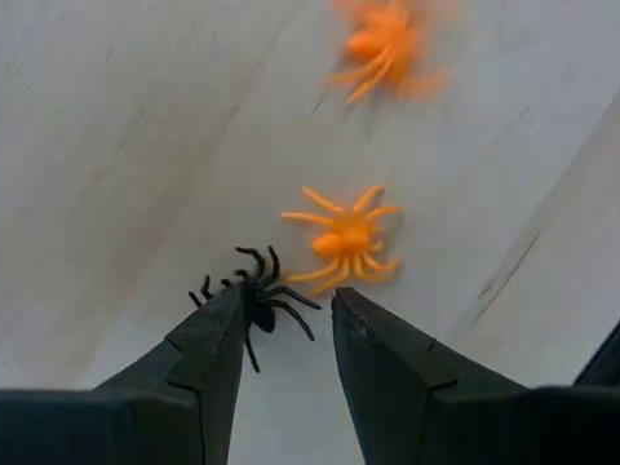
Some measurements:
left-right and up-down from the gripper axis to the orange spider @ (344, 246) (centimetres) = right by 1.2, then up by 1.8
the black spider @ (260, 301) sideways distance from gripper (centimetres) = left by 0.8
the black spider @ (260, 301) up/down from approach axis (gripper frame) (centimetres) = up by 0.4
